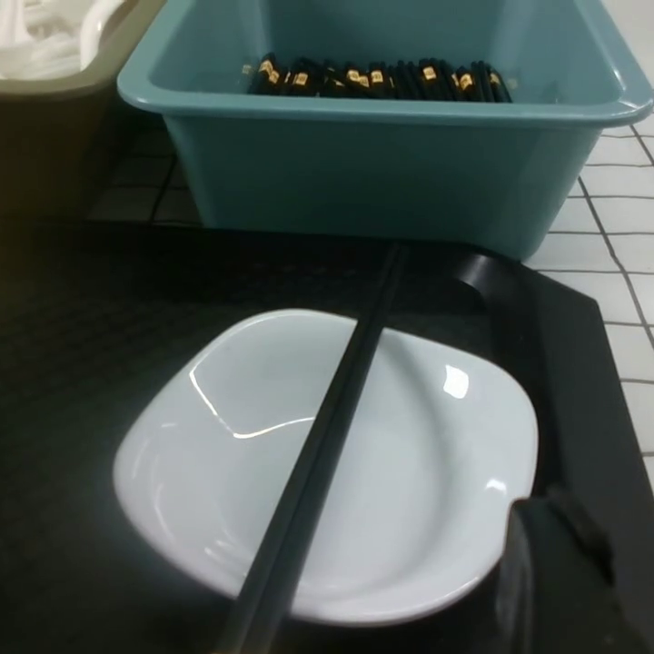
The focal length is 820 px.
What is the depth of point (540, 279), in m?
0.36
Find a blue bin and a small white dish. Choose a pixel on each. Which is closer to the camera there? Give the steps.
Blue bin: at (389, 173), depth ~ 37.6 cm
Small white dish: at (434, 473), depth ~ 29.6 cm
Depths: 29.6 < 37.6
Closer: small white dish
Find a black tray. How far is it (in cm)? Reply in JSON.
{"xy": [34, 410], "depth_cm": 33.0}
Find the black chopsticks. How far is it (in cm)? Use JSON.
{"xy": [325, 445], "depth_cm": 28.1}
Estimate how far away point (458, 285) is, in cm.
39.6
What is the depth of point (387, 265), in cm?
38.6
